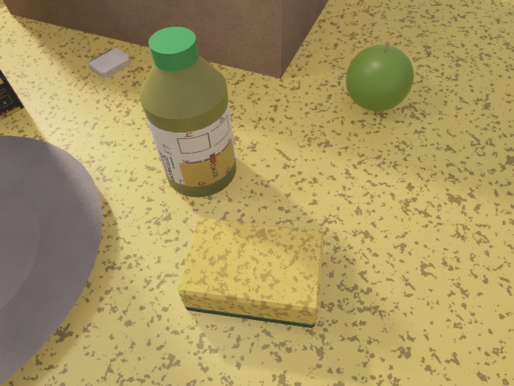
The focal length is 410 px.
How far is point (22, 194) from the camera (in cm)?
34.6
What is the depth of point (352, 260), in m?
0.303
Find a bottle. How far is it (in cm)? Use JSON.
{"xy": [189, 115], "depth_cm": 27.2}
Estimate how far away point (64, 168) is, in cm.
35.0
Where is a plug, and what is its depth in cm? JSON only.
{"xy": [109, 63], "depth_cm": 44.4}
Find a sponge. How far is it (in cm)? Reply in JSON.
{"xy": [254, 272], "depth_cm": 26.5}
